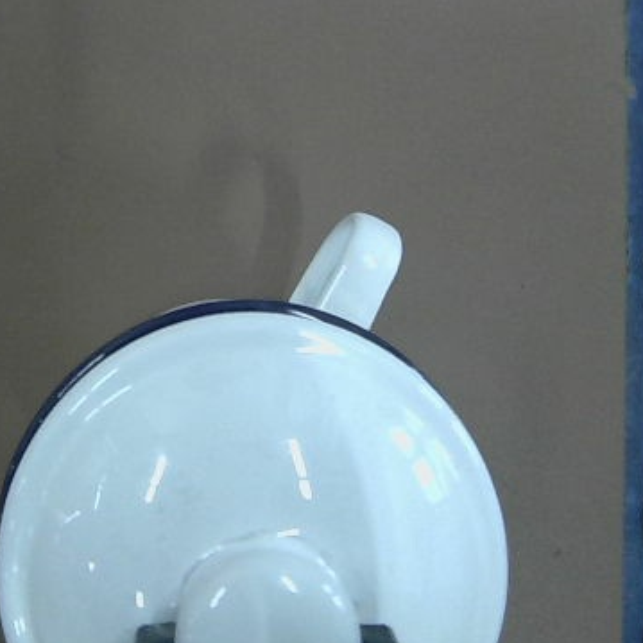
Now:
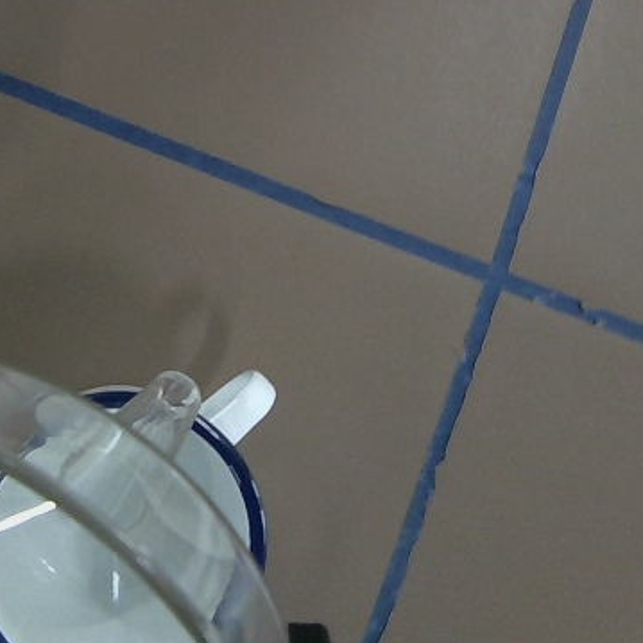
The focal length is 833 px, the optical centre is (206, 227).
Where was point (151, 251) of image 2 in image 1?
[146, 110]
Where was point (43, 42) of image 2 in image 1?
out of view
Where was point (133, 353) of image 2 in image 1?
[176, 257]
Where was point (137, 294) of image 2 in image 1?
[149, 176]
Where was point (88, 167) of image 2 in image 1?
[15, 27]
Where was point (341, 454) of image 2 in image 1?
[508, 286]
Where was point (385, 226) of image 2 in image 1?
out of view
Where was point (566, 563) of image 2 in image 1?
out of view
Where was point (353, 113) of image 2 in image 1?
out of view
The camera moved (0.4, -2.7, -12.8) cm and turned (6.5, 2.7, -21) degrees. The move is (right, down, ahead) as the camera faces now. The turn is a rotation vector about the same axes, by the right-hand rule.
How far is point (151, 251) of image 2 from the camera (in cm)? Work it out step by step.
Match in image 1: (146, 110)
Lens distortion: small
Corrected for the turn = (146, 110) rotated by (-6.5, -2.7, 21) degrees = (137, 182)
Disparity in y = 182 - 251 = -69 px
Pixels from centre = 182 - 227 = -45 px
Depth = (focal length * move down - pixels from centre * move ahead) / disparity = (833 * (-2.7) - (-45) * (-12.8)) / (-69) = (-2249.1 - 576) / (-69) = -2825.1 / (-69) = 40.9 cm
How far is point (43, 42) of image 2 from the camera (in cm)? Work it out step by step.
Match in image 1: out of view, so can't triangulate
Depth by eye ~ 41.5 cm
